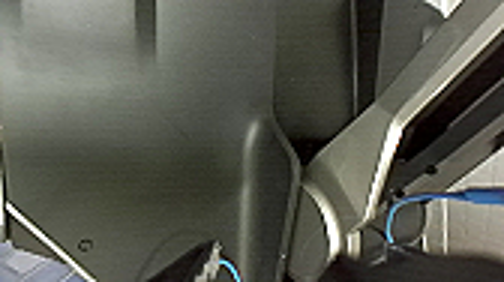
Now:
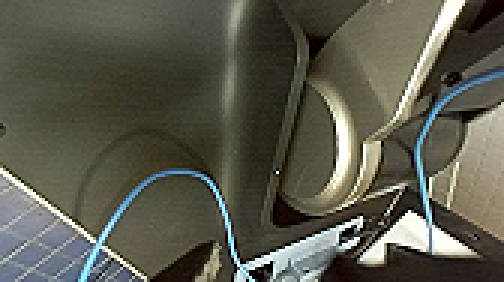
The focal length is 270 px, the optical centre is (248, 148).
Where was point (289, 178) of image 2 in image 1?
[293, 260]
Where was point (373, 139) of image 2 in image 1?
[353, 230]
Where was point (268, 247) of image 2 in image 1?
out of view
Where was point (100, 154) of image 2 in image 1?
[152, 254]
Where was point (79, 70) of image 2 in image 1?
[144, 196]
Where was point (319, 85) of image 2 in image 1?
[310, 189]
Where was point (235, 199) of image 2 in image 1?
[251, 279]
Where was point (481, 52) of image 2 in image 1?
[411, 174]
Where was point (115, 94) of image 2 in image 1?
[165, 208]
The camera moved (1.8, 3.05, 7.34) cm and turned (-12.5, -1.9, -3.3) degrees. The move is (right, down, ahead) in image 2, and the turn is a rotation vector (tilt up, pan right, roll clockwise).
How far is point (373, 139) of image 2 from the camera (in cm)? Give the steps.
Same point in image 1: (353, 230)
Lens distortion: small
With the camera's turn undone = (353, 230) rotated by (12.5, 1.9, 3.3) degrees = (356, 175)
Parallax in y = 175 − 139 = 36 px
Pixels from centre = 175 − 148 = 27 px
Depth = (focal length × move down − pixels from centre × move ahead) / parallax = (270 × 3.05 − 27 × 7.34) / 36 = (823.5 − 198.18) / 36 = 625.32 / 36 = 17.4 cm
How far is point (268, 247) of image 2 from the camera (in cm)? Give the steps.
Same point in image 1: out of view, so can't triangulate
Depth ≈ 30.1 cm
